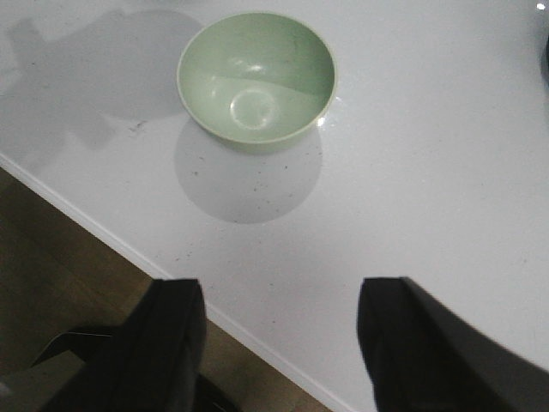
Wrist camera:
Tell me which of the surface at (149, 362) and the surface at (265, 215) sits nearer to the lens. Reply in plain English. It looks like the surface at (149, 362) is nearer.
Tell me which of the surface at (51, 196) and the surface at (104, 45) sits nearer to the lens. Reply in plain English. It looks like the surface at (51, 196) is nearer.
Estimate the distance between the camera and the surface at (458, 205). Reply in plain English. It's about 375 mm away.
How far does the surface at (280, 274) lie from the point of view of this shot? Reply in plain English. I'd estimate 349 mm.
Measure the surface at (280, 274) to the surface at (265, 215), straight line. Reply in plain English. ~52 mm
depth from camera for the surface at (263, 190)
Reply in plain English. 377 mm, roughly.
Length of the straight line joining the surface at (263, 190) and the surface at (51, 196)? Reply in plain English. Roughly 186 mm.
